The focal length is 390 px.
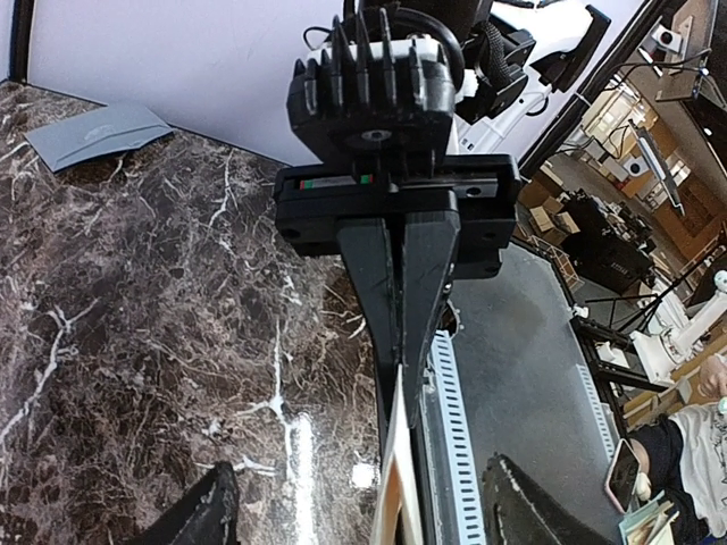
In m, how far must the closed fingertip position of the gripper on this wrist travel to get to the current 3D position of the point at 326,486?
0.272

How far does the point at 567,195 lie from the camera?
3.322 m

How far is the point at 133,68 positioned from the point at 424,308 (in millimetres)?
683

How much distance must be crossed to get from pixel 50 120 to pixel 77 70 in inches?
6.76

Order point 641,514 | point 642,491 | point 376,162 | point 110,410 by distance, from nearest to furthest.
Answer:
1. point 376,162
2. point 110,410
3. point 641,514
4. point 642,491

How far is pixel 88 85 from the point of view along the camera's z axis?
1.794 ft

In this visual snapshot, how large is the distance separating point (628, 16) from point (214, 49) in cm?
73.3

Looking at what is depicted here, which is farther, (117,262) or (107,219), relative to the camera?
(107,219)

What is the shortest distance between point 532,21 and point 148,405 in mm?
462

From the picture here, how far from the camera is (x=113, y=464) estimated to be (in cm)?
24.6

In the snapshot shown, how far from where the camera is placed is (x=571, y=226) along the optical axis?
124.42 inches

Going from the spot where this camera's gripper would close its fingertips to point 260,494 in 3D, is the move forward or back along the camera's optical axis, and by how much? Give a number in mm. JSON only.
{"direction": "back", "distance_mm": 17}

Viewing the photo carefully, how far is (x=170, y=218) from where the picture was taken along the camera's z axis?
44.2 centimetres

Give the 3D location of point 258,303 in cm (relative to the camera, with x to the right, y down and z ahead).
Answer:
(-10.6, 3.3, 42.6)

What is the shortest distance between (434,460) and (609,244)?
335.6 centimetres

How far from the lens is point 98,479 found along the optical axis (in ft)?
0.762

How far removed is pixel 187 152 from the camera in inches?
21.08

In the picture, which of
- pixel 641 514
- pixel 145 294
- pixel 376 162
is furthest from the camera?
pixel 641 514

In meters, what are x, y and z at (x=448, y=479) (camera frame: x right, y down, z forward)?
(0.103, 0.223, 0.377)

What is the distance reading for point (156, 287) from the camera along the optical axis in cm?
37.3

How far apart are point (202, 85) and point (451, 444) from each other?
66.0 centimetres

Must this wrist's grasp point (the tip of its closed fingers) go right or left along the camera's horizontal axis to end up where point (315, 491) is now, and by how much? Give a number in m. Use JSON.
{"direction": "left", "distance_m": 0.037}

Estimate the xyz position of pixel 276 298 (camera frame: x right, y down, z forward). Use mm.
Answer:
(-89, 27, 442)

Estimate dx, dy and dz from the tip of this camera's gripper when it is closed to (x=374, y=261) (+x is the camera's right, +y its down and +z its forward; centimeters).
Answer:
(0.5, -5.9, 5.4)

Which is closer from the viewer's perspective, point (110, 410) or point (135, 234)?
point (110, 410)

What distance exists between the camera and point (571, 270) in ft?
9.023

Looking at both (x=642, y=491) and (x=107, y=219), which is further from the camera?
(x=642, y=491)
